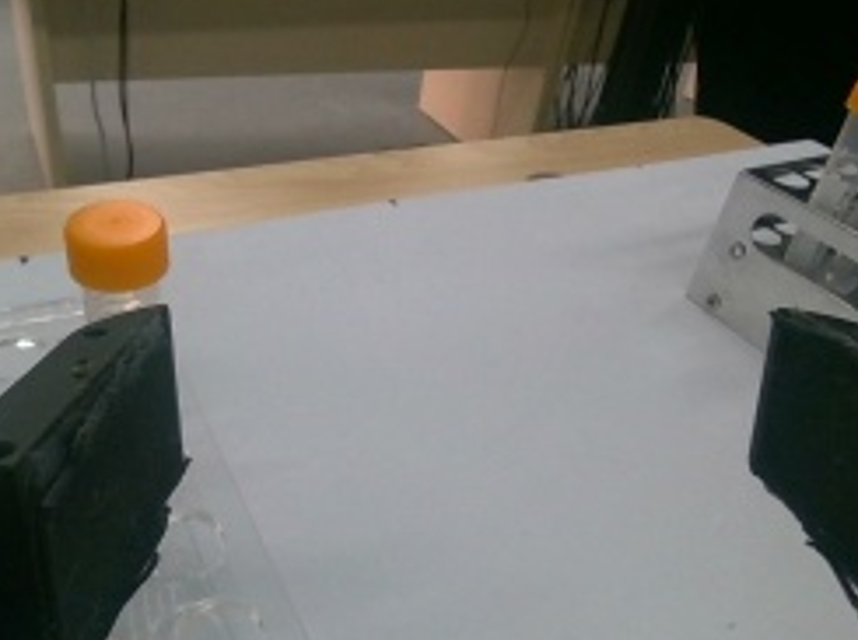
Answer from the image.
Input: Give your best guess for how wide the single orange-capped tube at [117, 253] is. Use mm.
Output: 20 mm.
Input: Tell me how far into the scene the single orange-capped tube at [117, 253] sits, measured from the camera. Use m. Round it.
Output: 0.16 m.
